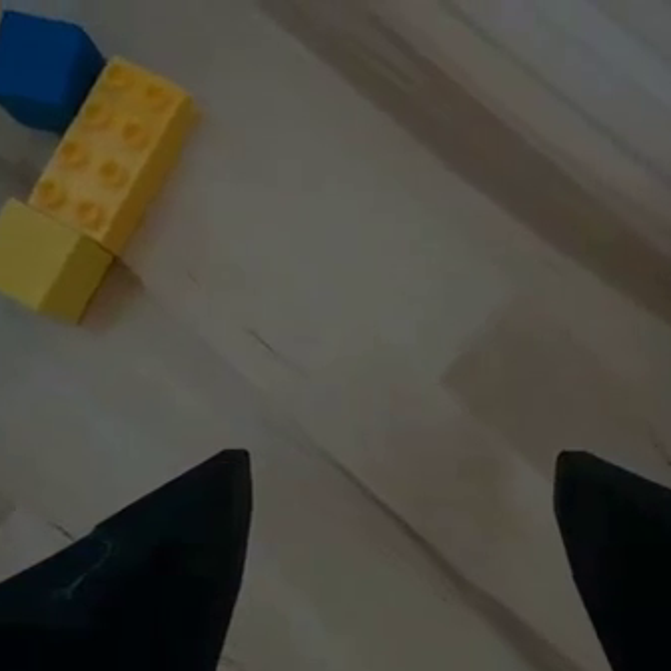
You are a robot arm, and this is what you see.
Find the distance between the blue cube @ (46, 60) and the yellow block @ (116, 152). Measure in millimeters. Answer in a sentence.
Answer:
The straight-line distance between the blue cube @ (46, 60) and the yellow block @ (116, 152) is 38 mm.
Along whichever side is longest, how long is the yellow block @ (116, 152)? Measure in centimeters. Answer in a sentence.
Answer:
From one end to the other, the yellow block @ (116, 152) is roughly 6.1 cm.
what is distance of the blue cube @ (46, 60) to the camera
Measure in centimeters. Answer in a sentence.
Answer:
The camera is separated from the blue cube @ (46, 60) by 22.3 cm.
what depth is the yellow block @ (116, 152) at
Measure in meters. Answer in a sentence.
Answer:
The yellow block @ (116, 152) appears at a camera distance of 0.228 m.
